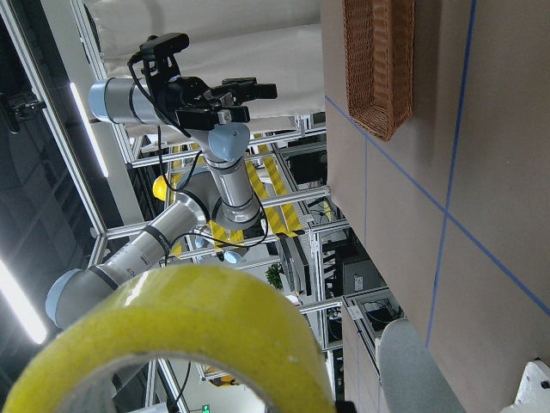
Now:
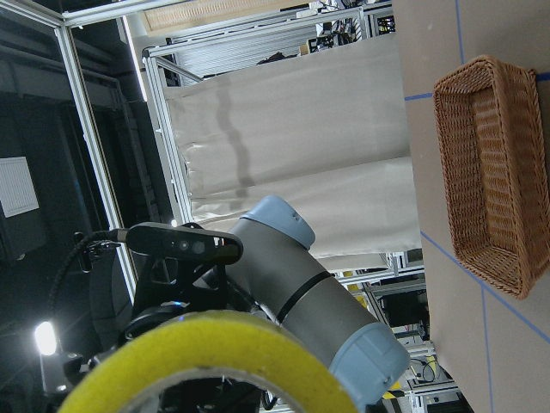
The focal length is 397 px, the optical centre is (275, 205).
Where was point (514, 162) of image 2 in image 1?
[391, 41]
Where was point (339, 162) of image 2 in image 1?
[254, 25]
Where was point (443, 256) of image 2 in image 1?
[341, 115]
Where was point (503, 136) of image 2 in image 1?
[386, 20]
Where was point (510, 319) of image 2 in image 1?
[381, 159]
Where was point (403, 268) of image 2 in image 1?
[309, 129]
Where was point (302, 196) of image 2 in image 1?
[219, 60]
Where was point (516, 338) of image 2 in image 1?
[384, 172]
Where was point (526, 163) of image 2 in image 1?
[400, 42]
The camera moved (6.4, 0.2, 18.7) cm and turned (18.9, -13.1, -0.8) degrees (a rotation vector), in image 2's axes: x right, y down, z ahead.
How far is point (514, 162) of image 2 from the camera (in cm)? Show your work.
Same point in image 1: (391, 41)
Lens distortion: small
Without the rotation = (391, 41) rotated by (-18.9, 13.1, 0.8) degrees = (487, 175)
Shift in x = 487 - 514 = -27 px
Pixels from centre = 487 - 275 = 212 px
Depth = (focal length × move right - pixels from centre × move ahead) / shift = (397 × 6.4 - 212 × 18.7) / (-27) = (2540.8 - 3964.4) / (-27) = -1423.6 / (-27) = 52.7 cm
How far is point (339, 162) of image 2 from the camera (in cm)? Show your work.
Same point in image 1: (254, 25)
Lens distortion: small
Without the rotation = (254, 25) rotated by (-18.9, 13.1, 0.8) degrees = (346, 166)
Shift in x = 346 - 339 = 7 px, too small to triangulate
Depth ≈ 173.6 cm
